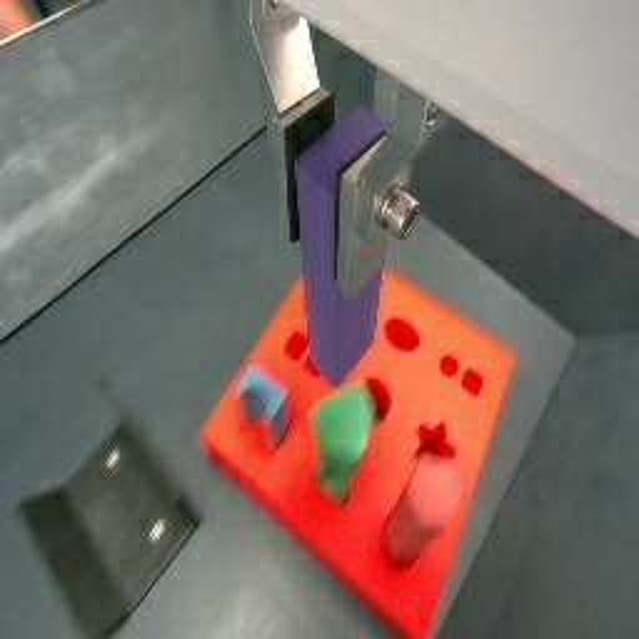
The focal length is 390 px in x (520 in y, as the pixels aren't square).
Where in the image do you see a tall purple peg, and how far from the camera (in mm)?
[333,275], 164 mm

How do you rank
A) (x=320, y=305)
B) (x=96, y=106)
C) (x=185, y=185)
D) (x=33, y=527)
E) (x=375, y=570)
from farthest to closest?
(x=185, y=185) > (x=96, y=106) > (x=33, y=527) > (x=375, y=570) > (x=320, y=305)

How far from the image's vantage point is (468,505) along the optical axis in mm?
339

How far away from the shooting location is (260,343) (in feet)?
1.324

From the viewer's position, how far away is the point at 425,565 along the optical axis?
318mm

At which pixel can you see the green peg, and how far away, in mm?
(340, 438), 257 mm

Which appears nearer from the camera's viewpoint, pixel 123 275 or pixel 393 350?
pixel 393 350

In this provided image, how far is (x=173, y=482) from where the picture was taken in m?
0.339

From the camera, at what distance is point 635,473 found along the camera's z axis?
0.324 m

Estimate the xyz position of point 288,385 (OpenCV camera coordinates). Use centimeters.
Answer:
(-2.4, 4.9, 38.5)

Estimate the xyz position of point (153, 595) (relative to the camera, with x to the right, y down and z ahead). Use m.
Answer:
(-0.144, 0.188, 0.350)

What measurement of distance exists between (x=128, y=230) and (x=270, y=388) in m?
0.314

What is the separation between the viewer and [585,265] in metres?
0.434

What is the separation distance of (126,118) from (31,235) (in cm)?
16.2

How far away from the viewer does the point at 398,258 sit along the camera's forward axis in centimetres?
51.9

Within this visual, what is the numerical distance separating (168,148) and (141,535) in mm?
379

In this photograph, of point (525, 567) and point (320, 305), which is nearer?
point (320, 305)

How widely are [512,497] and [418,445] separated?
4.28 inches

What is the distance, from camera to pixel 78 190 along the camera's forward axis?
0.488 metres

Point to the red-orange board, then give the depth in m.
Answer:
[460, 413], 0.376 m
